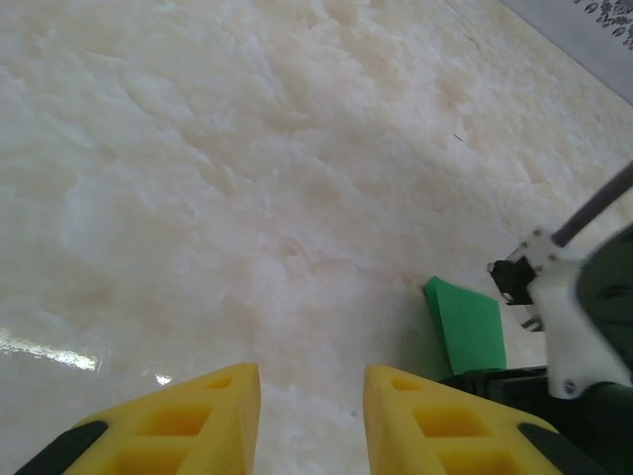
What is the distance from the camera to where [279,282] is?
24.6 centimetres

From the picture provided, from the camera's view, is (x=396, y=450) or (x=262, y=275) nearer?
(x=396, y=450)

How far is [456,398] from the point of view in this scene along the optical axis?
0.073 m

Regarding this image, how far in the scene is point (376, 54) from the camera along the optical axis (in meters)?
0.355

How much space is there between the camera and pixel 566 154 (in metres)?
0.453

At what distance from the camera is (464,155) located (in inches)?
14.40

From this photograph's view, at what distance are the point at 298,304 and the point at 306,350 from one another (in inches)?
1.14

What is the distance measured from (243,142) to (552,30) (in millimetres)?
513

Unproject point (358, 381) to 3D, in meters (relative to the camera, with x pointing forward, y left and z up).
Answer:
(0.249, -0.031, -0.090)

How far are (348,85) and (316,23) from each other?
0.063m

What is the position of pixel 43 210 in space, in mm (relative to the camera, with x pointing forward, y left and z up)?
(201, 139, 16)

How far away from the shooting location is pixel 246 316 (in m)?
0.231

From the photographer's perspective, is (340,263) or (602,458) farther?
(340,263)

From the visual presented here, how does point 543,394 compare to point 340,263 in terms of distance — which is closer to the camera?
point 543,394

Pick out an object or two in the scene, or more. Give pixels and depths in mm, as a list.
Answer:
- paper (465, 324): 294 mm

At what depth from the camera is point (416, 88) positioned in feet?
1.199

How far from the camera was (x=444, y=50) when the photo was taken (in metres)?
0.407

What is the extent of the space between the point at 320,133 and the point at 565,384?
0.220m
